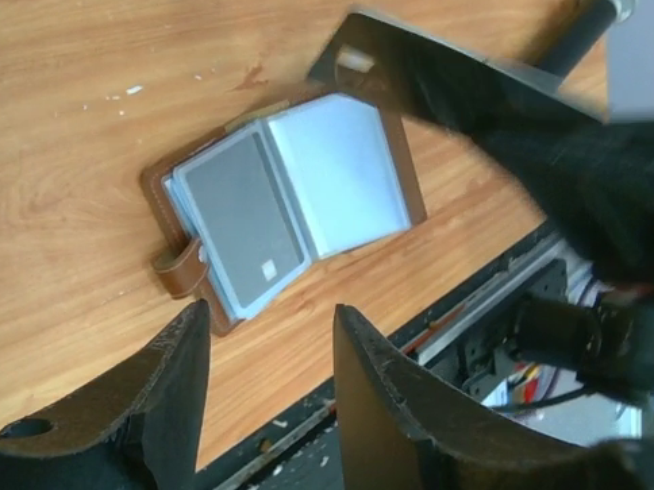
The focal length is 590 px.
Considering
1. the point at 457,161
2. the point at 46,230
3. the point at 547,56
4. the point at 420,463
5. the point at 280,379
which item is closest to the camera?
the point at 420,463

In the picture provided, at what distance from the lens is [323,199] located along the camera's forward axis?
0.35 metres

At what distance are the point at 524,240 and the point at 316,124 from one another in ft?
1.10

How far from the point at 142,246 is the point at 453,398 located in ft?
0.76

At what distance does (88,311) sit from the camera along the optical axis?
271 millimetres

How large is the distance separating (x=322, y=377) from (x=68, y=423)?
331 mm

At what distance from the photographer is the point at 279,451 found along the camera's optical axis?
381 millimetres

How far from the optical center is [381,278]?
430mm

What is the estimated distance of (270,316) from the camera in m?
0.36

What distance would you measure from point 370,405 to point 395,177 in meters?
0.26

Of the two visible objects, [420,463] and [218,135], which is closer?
[420,463]

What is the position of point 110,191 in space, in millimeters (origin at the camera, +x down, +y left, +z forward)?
(-26, 105, 273)

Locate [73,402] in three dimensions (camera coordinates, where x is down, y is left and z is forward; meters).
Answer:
(0.023, 0.037, 0.081)

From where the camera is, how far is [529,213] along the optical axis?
1.924 ft

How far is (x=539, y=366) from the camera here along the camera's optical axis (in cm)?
61.2

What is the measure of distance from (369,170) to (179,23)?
0.427ft

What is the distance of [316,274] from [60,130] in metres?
0.18

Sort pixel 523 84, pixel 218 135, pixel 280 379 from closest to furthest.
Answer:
pixel 523 84
pixel 218 135
pixel 280 379

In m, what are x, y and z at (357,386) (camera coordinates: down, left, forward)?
(0.025, -0.005, 0.105)

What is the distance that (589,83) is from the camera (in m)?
0.66

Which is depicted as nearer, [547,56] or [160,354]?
[160,354]

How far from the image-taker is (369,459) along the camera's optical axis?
3.66 inches

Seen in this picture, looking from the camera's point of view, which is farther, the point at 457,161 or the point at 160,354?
the point at 457,161
